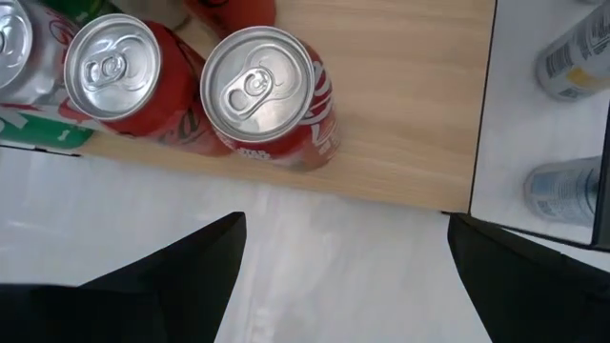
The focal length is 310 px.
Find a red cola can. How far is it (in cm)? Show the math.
Location: (134, 68)
Endpoints: (139, 138), (167, 29)
Span in the image = sqrt((167 - 139)^2 + (138 - 29)^2) = 113 px
True span: about 5.9 cm
Depth = focal length * true span / span in the image = 310 * 5.9 / 113 = 16.2 cm
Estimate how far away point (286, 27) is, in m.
0.27
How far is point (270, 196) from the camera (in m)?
0.31
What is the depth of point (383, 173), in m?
0.24
